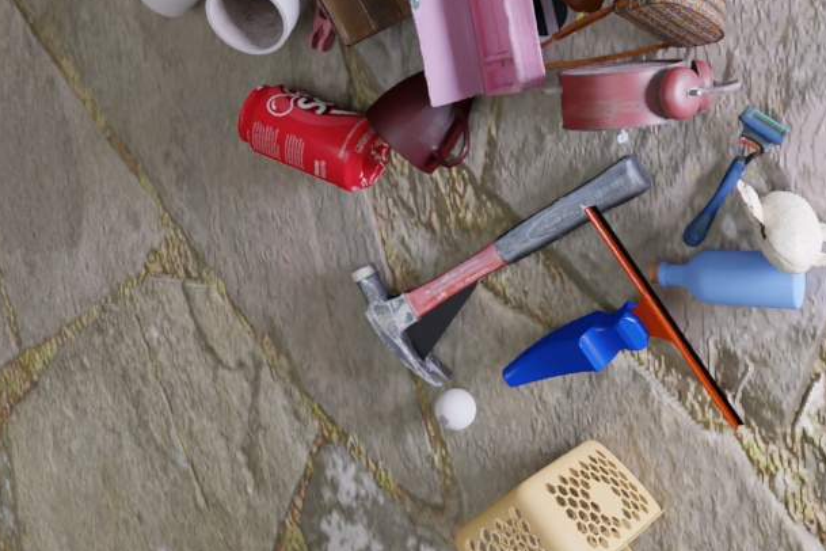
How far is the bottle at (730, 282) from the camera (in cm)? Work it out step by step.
Edge pixels: (656, 274), (806, 281)
Actual size: about 13.0 cm
Apparent size = sqrt((806 - 656)^2 + (281 - 274)^2) = 150 px
Focal length: about 1240 px
Distance = focal length * actual size / apparent size = 1240 * 13.0 / 150 = 107.5 cm
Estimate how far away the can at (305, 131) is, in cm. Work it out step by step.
Edge pixels: (241, 106), (387, 166)
Actual size: about 15.6 cm
Apparent size = sqrt((387 - 241)^2 + (166 - 106)^2) = 158 px
Distance = focal length * actual size / apparent size = 1240 * 15.6 / 158 = 122.4 cm
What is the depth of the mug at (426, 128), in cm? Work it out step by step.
Edge pixels: (383, 92), (465, 157)
Actual size: about 9.8 cm
Apparent size = sqrt((465 - 383)^2 + (157 - 92)^2) = 105 px
Distance = focal length * actual size / apparent size = 1240 * 9.8 / 105 = 115.7 cm
